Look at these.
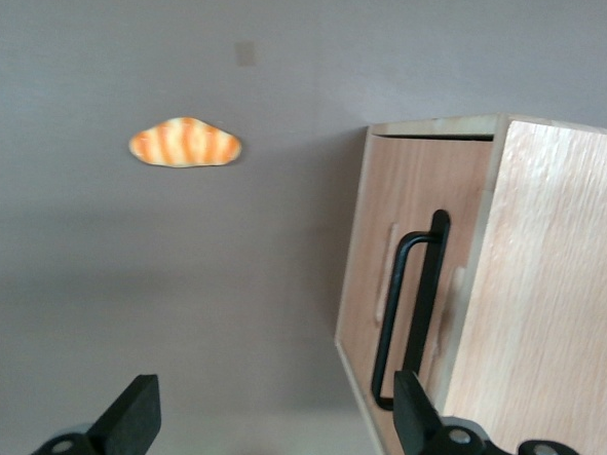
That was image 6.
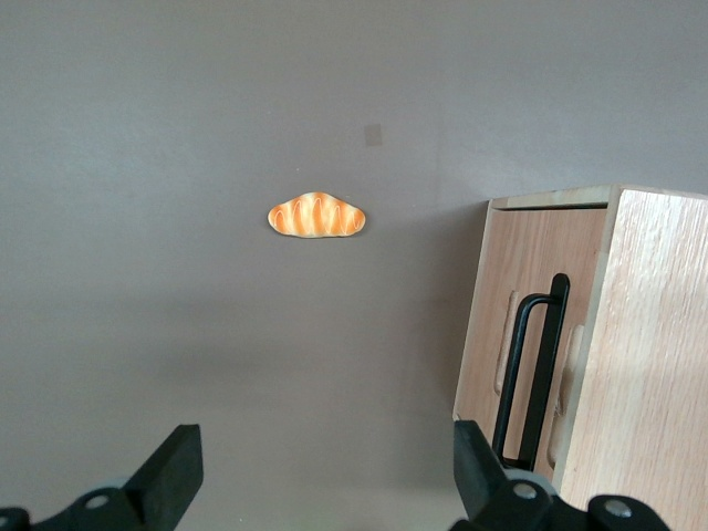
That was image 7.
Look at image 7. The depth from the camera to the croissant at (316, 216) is 59.2cm.
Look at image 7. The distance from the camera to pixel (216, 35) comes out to 59.7cm.
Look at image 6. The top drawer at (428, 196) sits 36.0cm from the camera.
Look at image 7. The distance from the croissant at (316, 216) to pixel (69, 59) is 41.7cm.
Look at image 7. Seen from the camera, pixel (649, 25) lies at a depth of 59.1cm.
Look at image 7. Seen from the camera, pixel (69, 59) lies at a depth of 60.3cm.
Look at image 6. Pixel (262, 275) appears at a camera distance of 59.0cm.
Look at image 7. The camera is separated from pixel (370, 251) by 63.2cm.
